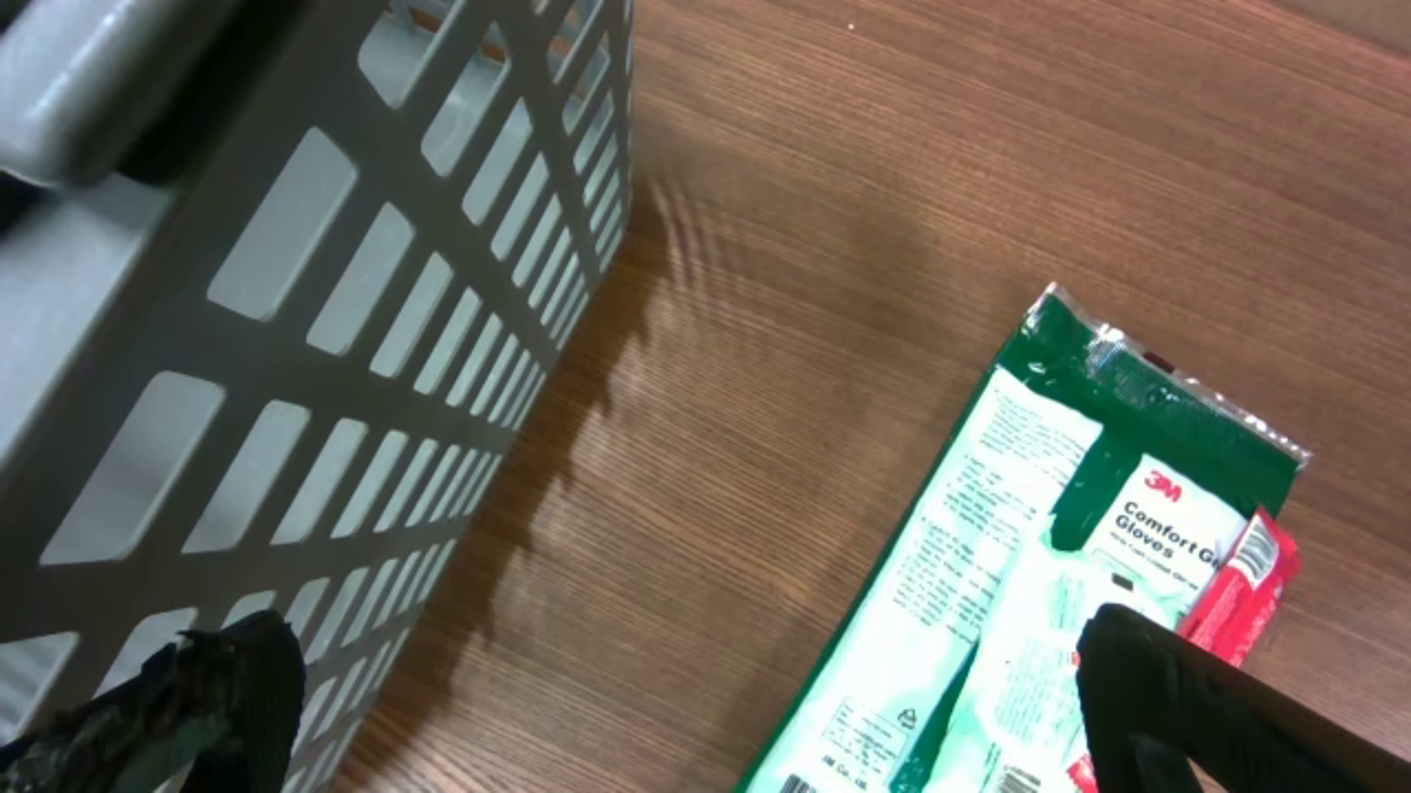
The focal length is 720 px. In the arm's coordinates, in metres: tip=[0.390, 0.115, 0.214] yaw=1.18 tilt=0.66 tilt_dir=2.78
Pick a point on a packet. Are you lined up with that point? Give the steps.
Packet: at (1085, 415)
Spot straight below the gripper: (717, 576)
Gap right in the image ≈ 0.165 m
Gap up in the image ≈ 0.072 m
Image right, in the arm's axes = (cos(yaw), sin(yaw)) = (cos(1.18), sin(1.18)) = (0.381, 0.925)
Image up, in the arm's axes = (-sin(yaw), cos(yaw)) = (-0.925, 0.381)
Move = gap right × image right + gap up × image up = 0.165 × (0.381, 0.925) + 0.072 × (-0.925, 0.381) = (-0.004, 0.180) m
Target = tip + move = (0.390, 0.115) + (-0.004, 0.180) = (0.386, 0.295) m
Length of the move = √((-0.004)² + 0.180²) = 0.180 m
Lined up (within 0.02 m)? 0.180 ≥ 0.02, so no
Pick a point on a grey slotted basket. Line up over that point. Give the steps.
Grey slotted basket: at (287, 320)
Spot straight below the gripper: (717, 576)
Gap right in the image ≈ -0.069 m
Gap up in the image ≈ 0.049 m
Image right, in the arm's axes = (cos(yaw), sin(yaw)) = (cos(1.18), sin(1.18)) = (0.381, 0.925)
Image up, in the arm's axes = (-sin(yaw), cos(yaw)) = (-0.925, 0.381)
Move = gap right × image right + gap up × image up = -0.069 × (0.381, 0.925) + 0.049 × (-0.925, 0.381) = (-0.072, -0.045) m
Target = tip + move = (0.390, 0.115) + (-0.072, -0.045) = (0.318, 0.070) m
Length of the move = √((-0.072)² + (-0.045)²) = 0.085 m
Lined up already (within 0.02 m)? 0.085 ≥ 0.02, so no
